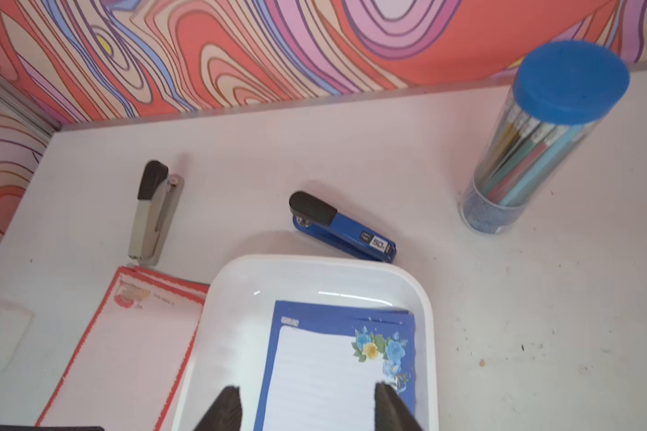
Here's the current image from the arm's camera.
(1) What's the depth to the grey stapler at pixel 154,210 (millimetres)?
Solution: 477 mm.
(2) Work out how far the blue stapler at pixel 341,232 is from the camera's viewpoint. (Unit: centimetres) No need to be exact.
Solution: 39 cm.
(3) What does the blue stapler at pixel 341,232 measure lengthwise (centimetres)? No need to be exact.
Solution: 15 cm.
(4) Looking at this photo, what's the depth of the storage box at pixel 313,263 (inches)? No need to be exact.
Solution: 14 in.
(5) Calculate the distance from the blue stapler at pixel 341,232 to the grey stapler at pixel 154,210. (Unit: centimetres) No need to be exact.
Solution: 30 cm.
